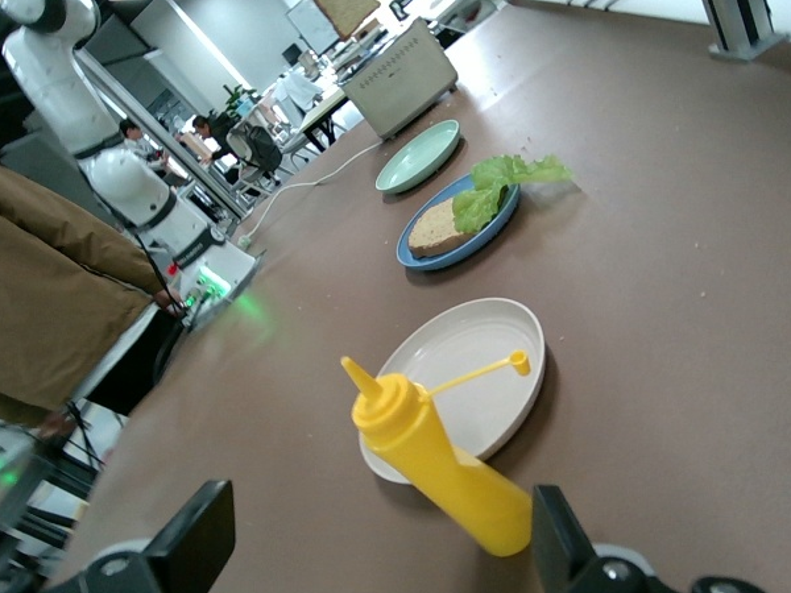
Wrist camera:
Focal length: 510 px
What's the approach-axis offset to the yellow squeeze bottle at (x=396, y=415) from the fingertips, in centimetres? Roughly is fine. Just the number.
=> 10
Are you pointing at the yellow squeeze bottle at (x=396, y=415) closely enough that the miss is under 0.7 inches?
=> yes
